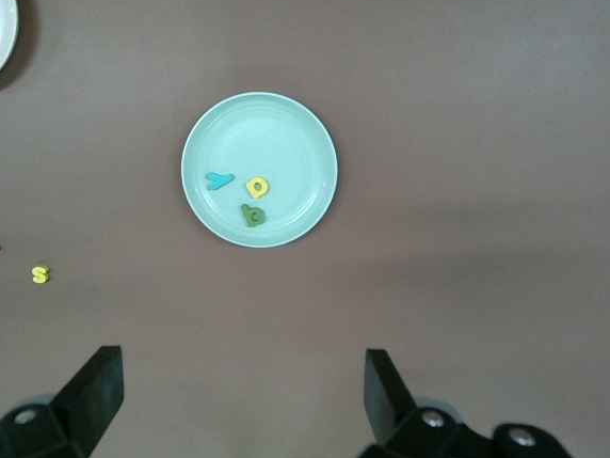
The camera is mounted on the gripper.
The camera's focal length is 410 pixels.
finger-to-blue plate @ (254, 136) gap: 15.8 in
